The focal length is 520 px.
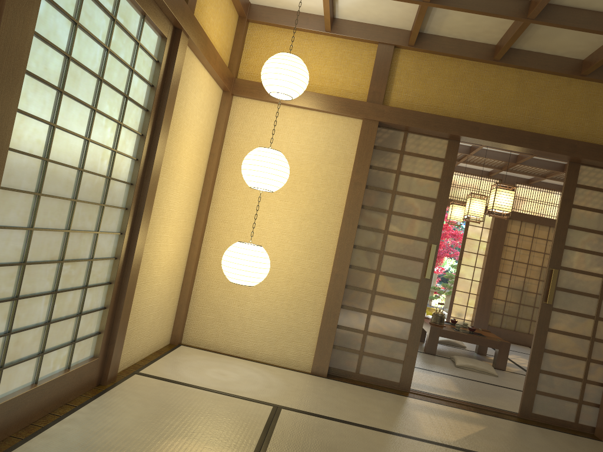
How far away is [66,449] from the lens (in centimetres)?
228

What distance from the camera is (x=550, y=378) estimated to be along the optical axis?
4.45 m

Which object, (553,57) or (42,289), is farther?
(553,57)

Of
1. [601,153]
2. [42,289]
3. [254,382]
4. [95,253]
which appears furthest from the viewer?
[601,153]

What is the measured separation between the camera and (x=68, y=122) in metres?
2.33

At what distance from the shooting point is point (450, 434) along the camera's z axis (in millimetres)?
3580

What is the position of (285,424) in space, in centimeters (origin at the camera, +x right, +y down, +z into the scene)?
(-10, 119, 313)

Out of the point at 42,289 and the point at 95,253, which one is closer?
the point at 42,289

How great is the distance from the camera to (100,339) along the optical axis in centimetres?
309

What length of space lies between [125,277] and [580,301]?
370cm

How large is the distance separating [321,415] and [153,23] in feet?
8.55

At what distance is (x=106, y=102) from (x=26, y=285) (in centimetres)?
98

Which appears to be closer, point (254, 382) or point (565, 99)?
point (254, 382)

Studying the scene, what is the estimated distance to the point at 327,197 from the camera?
4527mm

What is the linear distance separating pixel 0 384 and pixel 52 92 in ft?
4.12

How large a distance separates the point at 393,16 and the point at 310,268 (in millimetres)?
2198

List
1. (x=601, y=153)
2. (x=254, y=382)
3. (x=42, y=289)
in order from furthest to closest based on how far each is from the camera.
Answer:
1. (x=601, y=153)
2. (x=254, y=382)
3. (x=42, y=289)

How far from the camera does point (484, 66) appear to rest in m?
4.46

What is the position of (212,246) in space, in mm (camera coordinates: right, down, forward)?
(-784, 179, 4590)

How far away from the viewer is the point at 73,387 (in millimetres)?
2832

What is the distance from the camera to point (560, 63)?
14.3 feet

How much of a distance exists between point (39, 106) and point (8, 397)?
1.26 meters

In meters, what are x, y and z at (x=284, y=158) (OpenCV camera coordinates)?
(-0.13, -0.49, 3.82)
